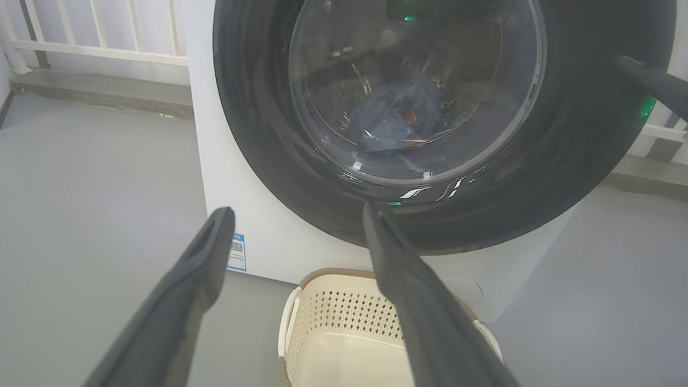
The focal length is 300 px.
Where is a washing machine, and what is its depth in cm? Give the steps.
Location: (374, 65)
Endpoints: (197, 133), (638, 133)
Size in the image = 638 - 197 = 441 px
Real size ≈ 58.0 cm
Distance from the camera = focal length × real size / size in the image = 300 × 58.0 / 441 = 39.5 cm
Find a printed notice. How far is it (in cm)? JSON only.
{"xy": [237, 265], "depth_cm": 63.3}
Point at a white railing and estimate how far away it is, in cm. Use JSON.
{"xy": [14, 43], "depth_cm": 128.6}
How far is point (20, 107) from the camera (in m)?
1.318
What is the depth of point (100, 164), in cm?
99.1
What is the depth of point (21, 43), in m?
1.291
